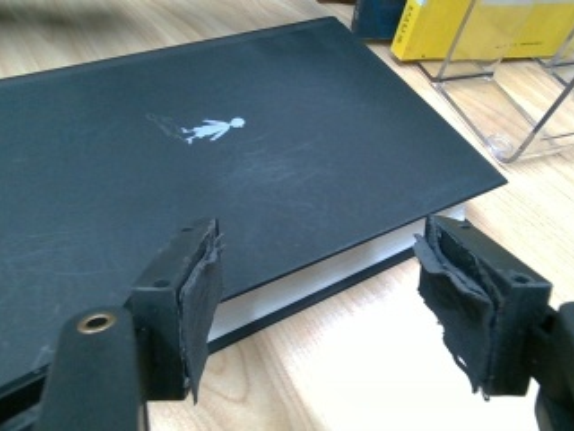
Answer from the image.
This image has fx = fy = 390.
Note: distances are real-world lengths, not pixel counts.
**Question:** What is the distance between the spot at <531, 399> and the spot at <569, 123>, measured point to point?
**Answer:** 0.194 meters.

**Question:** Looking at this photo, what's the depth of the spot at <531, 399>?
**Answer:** 0.145 meters.

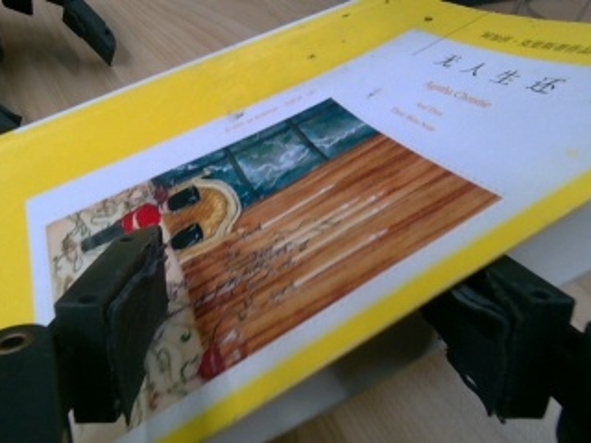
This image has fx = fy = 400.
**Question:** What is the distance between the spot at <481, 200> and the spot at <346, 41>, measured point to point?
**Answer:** 0.126 meters.

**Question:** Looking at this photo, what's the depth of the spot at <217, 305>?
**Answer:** 0.109 meters.

